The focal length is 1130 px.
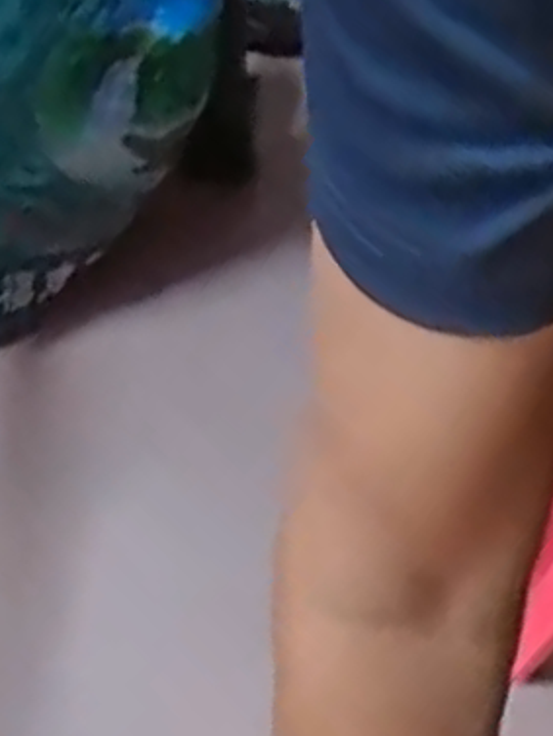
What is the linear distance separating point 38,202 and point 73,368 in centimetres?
14.1

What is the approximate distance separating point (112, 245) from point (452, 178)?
633mm

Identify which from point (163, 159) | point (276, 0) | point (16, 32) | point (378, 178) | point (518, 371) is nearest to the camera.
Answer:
point (378, 178)

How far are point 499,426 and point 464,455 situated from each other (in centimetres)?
1.2

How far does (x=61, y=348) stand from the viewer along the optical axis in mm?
867

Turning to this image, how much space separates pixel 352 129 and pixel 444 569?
0.436ft

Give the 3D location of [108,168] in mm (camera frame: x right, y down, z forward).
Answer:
(-119, -142, 795)

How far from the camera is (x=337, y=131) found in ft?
0.857

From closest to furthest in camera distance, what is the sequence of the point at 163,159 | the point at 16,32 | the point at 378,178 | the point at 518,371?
1. the point at 378,178
2. the point at 518,371
3. the point at 16,32
4. the point at 163,159

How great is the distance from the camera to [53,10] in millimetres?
711

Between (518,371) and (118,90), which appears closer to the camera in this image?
(518,371)

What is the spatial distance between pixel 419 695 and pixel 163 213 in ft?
1.934

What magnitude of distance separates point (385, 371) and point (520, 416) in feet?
0.119

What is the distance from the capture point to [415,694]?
33.7 centimetres

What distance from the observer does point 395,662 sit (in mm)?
332

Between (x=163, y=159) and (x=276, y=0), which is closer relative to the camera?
(x=163, y=159)

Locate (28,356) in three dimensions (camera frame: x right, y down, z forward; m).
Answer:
(-0.189, -0.009, 0.858)

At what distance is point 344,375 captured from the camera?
0.302 meters

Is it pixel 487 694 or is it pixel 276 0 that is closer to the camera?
pixel 487 694

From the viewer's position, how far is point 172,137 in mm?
804

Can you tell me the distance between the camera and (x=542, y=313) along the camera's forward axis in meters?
0.273

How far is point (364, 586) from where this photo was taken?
12.60 inches

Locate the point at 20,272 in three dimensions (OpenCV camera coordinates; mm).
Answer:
(-187, -70, 820)
